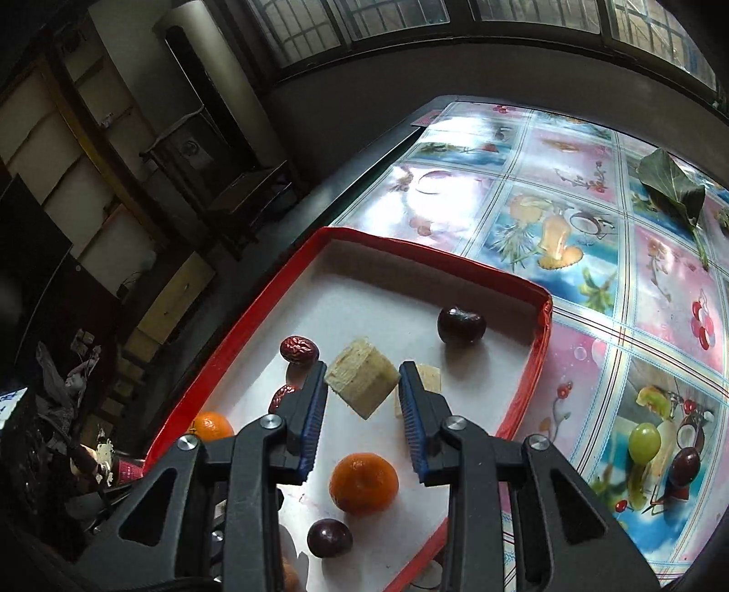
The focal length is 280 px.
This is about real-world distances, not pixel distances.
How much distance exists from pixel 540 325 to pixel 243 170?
172.4 centimetres

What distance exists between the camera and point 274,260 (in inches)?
11.20

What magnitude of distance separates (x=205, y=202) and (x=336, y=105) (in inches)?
35.59

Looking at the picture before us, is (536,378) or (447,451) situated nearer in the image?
(447,451)

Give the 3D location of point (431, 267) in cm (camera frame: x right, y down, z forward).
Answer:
(5.2, -2.4, 20.3)

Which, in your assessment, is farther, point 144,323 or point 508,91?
point 144,323

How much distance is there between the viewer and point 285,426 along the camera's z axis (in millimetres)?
78

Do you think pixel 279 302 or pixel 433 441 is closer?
pixel 433 441

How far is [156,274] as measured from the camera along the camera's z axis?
4.674 ft

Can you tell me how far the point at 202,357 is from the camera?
24.4 centimetres

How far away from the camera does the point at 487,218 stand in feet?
0.771

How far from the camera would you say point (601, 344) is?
0.449ft

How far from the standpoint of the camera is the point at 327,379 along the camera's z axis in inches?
4.40

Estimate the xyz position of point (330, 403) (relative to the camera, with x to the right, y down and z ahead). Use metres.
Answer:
(-0.021, 0.070, 0.180)

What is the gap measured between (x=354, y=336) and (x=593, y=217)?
252 mm

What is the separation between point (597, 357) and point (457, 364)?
10.1cm

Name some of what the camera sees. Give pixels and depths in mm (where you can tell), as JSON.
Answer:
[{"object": "glossy fruit-print cloth", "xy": [569, 227], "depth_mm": 197}, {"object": "dark plum", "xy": [685, 466]}, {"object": "green leaf", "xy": [672, 187]}, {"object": "green grape", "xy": [645, 441]}, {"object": "tray", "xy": [432, 259], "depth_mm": 198}]

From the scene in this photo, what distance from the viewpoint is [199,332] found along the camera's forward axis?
26.3 cm
